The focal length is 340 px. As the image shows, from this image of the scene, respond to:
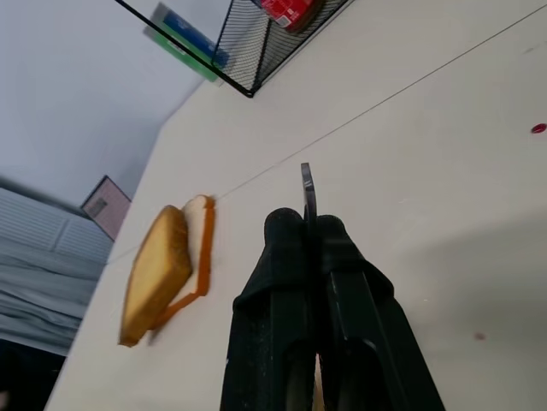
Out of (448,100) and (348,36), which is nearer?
(448,100)

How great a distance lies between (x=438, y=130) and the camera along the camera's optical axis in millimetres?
178

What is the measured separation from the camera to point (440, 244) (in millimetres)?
148

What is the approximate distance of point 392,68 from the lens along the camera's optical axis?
231 mm

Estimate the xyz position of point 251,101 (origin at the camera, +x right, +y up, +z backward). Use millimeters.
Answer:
(-24, 131, -420)

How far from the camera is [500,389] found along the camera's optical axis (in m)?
0.11

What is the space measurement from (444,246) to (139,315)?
0.28 metres

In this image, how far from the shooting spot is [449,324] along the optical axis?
13.1 centimetres

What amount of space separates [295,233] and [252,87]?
0.38 m

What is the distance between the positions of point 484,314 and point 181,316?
0.26 meters

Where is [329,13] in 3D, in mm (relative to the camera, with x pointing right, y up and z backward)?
(60, 198, -343)

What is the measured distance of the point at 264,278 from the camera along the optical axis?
66mm

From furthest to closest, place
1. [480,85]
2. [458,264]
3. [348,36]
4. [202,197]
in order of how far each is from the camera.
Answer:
1. [202,197]
2. [348,36]
3. [480,85]
4. [458,264]

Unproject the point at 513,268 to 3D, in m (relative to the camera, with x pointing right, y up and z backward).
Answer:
(0.088, -0.022, -0.122)

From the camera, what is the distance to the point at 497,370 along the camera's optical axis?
0.11 meters

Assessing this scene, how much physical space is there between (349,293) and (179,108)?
80.2 cm

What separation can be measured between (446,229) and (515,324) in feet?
0.15

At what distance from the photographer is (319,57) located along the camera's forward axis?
326mm

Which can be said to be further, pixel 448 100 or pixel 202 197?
pixel 202 197

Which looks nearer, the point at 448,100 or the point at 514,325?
the point at 514,325

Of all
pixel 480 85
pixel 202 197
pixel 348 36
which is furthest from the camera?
pixel 202 197

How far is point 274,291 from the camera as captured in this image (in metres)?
0.06

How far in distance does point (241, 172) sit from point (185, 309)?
0.14 m
